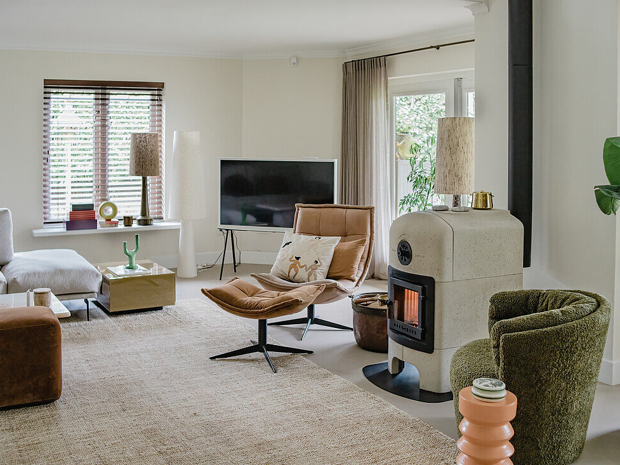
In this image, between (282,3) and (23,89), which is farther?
(23,89)

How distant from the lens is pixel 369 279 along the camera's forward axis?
6.66m

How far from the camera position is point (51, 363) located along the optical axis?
3.21 meters

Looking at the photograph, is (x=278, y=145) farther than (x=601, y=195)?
Yes

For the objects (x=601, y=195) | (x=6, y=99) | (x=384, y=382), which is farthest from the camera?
(x=6, y=99)

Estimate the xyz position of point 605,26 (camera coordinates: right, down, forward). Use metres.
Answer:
(1.63, -1.13, 3.47)

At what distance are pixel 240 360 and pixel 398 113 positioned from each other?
3.57 metres

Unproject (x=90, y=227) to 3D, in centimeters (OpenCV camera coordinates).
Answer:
(-229, -5, 649)

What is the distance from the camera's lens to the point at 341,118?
6905 millimetres

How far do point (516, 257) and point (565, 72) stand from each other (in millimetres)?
1156

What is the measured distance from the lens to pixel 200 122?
709 cm

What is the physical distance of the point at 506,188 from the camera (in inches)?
164

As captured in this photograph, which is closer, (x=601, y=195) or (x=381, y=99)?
(x=601, y=195)

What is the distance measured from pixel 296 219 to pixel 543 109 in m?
2.02

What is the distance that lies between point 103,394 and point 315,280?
165 cm

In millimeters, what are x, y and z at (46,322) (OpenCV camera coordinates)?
(-1344, 460, 3176)

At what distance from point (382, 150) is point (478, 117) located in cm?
221

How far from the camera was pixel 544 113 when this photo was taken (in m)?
3.91

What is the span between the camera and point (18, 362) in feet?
10.3

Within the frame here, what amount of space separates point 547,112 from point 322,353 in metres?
2.09

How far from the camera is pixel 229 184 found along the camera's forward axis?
6.52 m

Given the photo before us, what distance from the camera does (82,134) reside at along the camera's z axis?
21.8 ft

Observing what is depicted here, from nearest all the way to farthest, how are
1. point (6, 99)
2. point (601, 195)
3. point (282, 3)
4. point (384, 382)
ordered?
1. point (601, 195)
2. point (384, 382)
3. point (282, 3)
4. point (6, 99)
